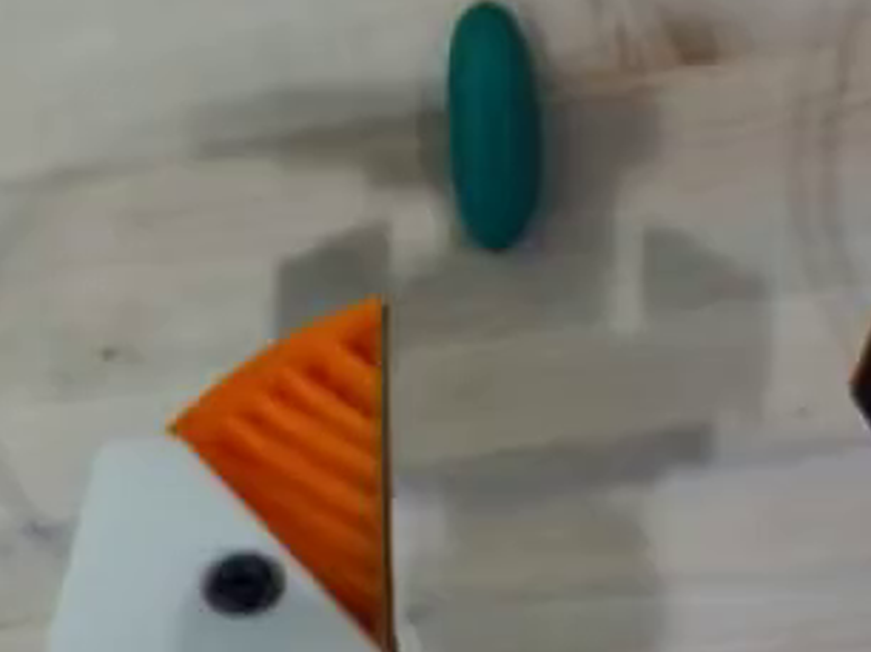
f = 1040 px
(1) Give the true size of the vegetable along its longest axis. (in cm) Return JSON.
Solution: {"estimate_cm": 8.9}
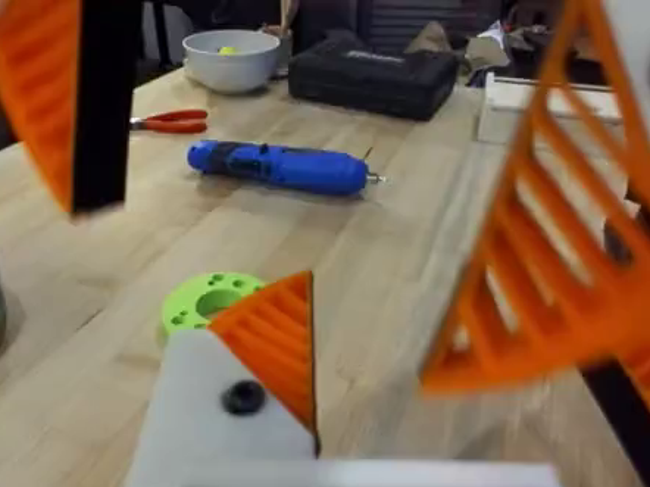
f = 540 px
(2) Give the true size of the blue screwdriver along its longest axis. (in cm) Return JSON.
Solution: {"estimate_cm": 20.9}
